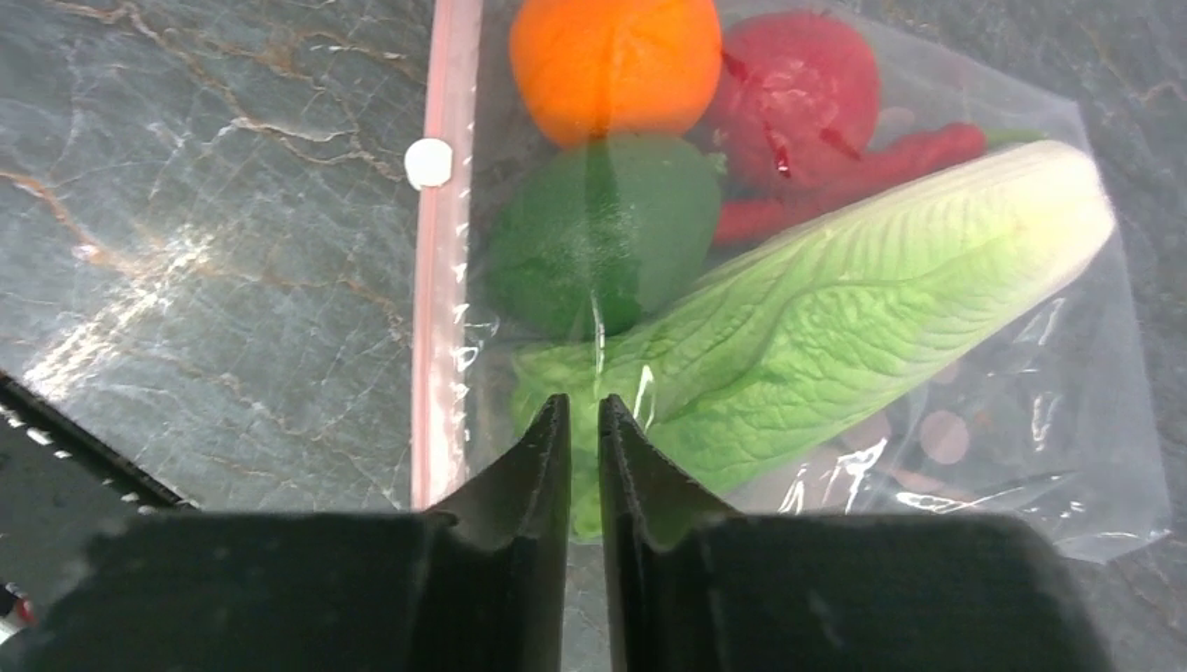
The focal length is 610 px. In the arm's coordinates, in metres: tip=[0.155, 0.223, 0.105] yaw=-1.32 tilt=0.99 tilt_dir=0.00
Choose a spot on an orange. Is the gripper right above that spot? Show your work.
Orange: pixel (616, 59)
Going straight down, the gripper lands at: (500, 394)
Error right in the picture ≈ 0.023 m
Error up in the picture ≈ 0.110 m
Picture right, in the arm's axes = (cos(yaw), sin(yaw)) = (cos(-1.32), sin(-1.32)) = (0.248, -0.969)
Picture up, in the arm's axes = (-sin(yaw), cos(yaw)) = (0.969, 0.248)
Move = error right * picture right + error up * picture up = 0.023 * (0.248, -0.969) + 0.110 * (0.969, 0.248) = (0.112, 0.005) m
New position = tip + move = (0.155, 0.223) + (0.112, 0.005) = (0.267, 0.228) m
Distance to move = sqrt(0.112^2 + 0.005^2) = 0.112 m
Lined up (within 0.02 m)? 0.112 >= 0.02, so no
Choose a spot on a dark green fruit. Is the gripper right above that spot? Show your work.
Dark green fruit: pixel (608, 217)
Going straight down, the gripper lands at: (500, 394)
Error right in the picture ≈ 0.020 m
Error up in the picture ≈ 0.058 m
Picture right, in the arm's axes = (cos(yaw), sin(yaw)) = (cos(-1.32), sin(-1.32)) = (0.248, -0.969)
Picture up, in the arm's axes = (-sin(yaw), cos(yaw)) = (0.969, 0.248)
Move = error right * picture right + error up * picture up = 0.020 * (0.248, -0.969) + 0.058 * (0.969, 0.248) = (0.061, -0.005) m
New position = tip + move = (0.155, 0.223) + (0.061, -0.005) = (0.216, 0.218) m
Distance to move = sqrt(0.061^2 + (-0.005)^2) = 0.061 m
Lined up (within 0.02 m)? 0.061 >= 0.02, so no
